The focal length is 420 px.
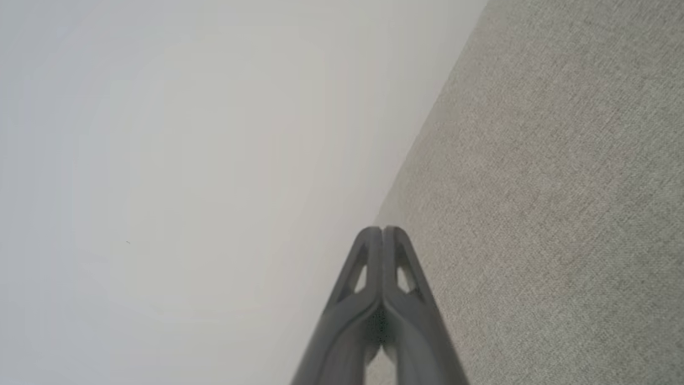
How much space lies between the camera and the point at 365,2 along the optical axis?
20.70 inches

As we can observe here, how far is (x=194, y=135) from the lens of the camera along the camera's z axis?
1.965 ft

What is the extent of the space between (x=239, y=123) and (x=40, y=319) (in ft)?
1.62

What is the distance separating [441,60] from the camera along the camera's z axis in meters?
0.57

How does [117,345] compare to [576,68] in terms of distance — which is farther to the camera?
[117,345]

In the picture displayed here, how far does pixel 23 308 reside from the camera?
72.8 centimetres

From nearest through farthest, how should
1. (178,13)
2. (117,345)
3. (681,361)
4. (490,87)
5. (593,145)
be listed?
(681,361) < (593,145) < (490,87) < (178,13) < (117,345)

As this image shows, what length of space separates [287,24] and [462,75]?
27.7cm

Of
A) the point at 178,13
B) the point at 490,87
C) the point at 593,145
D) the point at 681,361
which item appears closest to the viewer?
the point at 681,361

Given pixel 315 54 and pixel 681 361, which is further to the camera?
pixel 315 54

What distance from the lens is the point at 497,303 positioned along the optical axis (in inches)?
8.49

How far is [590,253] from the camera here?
0.17 m

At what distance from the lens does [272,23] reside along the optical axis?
52.8 cm

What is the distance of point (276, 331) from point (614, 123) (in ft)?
2.60

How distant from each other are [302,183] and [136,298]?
38.7 centimetres

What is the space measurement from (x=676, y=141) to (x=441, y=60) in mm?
463

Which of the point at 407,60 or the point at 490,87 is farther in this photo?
the point at 407,60

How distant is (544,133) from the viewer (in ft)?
0.70

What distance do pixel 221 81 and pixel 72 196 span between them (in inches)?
11.32

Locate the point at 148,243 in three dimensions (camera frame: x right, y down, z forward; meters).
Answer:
(-0.316, 0.083, 0.714)

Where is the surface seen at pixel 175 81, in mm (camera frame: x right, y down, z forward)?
(-219, -147, 556)

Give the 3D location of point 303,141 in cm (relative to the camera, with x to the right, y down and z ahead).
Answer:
(-5.6, -7.6, 62.5)

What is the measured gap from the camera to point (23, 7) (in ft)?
1.59
